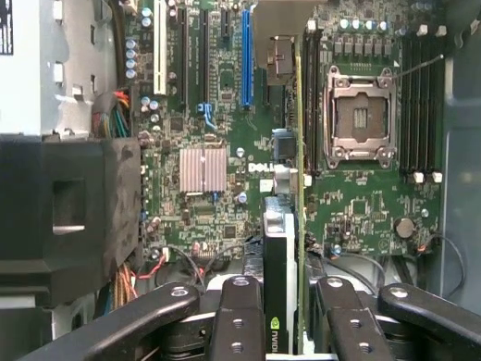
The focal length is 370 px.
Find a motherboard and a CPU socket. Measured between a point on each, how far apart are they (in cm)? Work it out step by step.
Motherboard: pixel (214, 127), depth: about 34.7 cm
CPU socket: pixel (360, 102), depth: about 36.8 cm
Gap across the image: about 14.7 cm
Depth gap = 36.8 - 34.7 = 2.1 cm
Distance = sqrt(gap across the image^2 + depth gap^2) = sqrt(14.7^2 + 2.1^2) = 14.8 cm
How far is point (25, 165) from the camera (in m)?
0.200
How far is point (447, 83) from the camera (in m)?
0.377
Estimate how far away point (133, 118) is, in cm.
33.1
